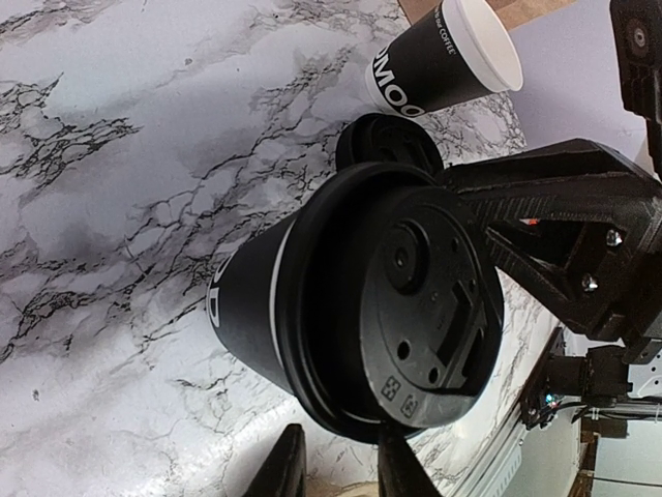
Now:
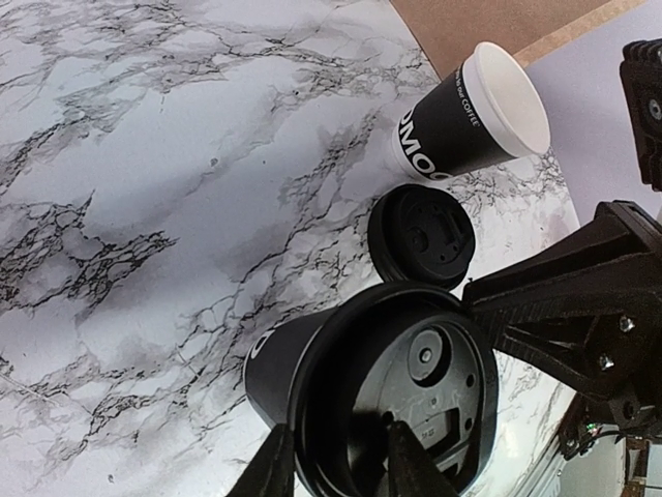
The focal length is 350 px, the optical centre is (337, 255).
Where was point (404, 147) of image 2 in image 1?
[378, 79]
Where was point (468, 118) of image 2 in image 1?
[444, 47]
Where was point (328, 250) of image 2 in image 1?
[295, 161]
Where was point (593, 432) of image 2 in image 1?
[552, 405]
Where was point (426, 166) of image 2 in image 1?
[398, 97]
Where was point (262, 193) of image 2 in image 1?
[233, 96]
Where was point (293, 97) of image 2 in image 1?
[272, 19]
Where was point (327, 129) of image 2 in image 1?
[303, 53]
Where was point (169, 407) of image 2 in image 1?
[109, 309]
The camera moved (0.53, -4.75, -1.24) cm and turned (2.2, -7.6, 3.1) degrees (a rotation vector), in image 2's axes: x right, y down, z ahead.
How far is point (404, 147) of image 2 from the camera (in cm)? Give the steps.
Same point in image 1: (378, 79)
Lens distortion: too large to triangulate
Depth by eye ≈ 26.8 cm
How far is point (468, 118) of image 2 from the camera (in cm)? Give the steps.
Same point in image 1: (444, 47)
Lens distortion: too large to triangulate
Depth by eye ≈ 20.8 cm
